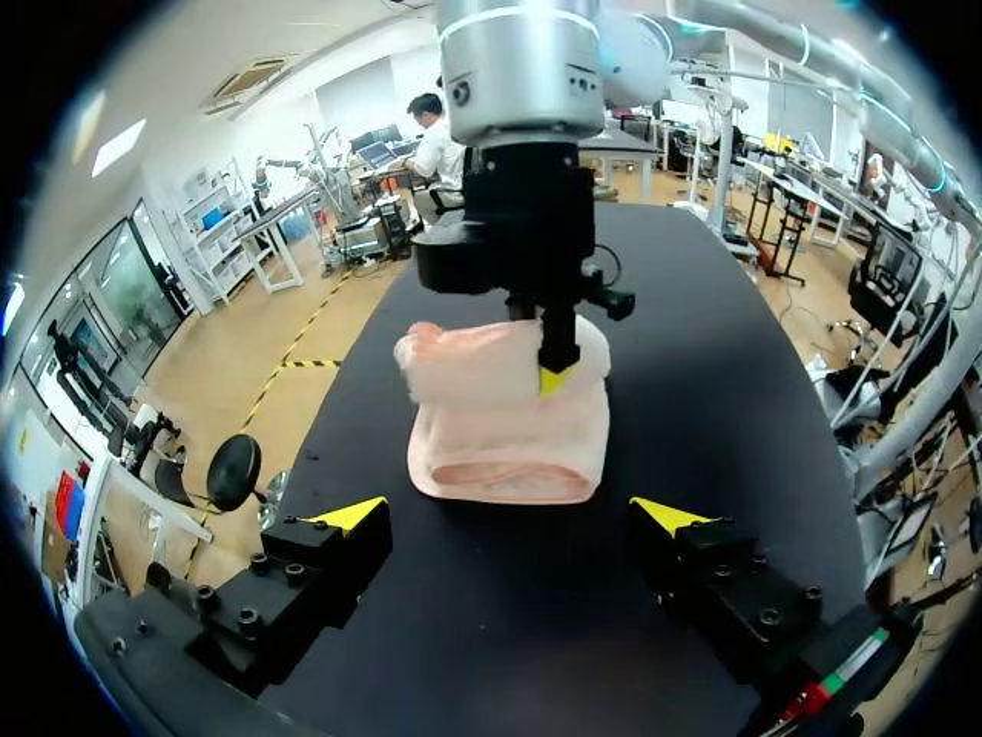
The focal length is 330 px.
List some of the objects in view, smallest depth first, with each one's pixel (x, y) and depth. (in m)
white desk: [612, 143], 1.380 m
computer monitor: [378, 155], 1.728 m
black office chair: [445, 198], 1.802 m
white desk: [267, 223], 1.834 m
computer monitor: [390, 134], 3.247 m

